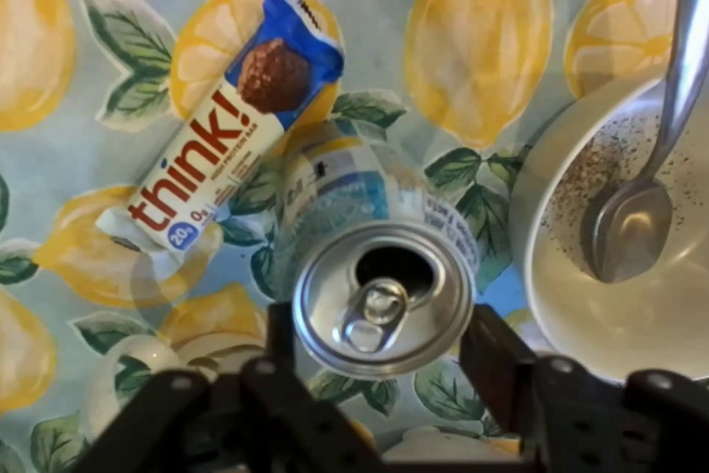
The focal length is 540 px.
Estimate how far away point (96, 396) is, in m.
0.312
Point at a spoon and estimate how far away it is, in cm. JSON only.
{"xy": [629, 212], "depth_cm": 25.9}
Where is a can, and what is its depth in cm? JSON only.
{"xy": [374, 244], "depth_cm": 15.2}
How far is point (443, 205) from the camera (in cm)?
16.2
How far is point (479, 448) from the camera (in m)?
0.333
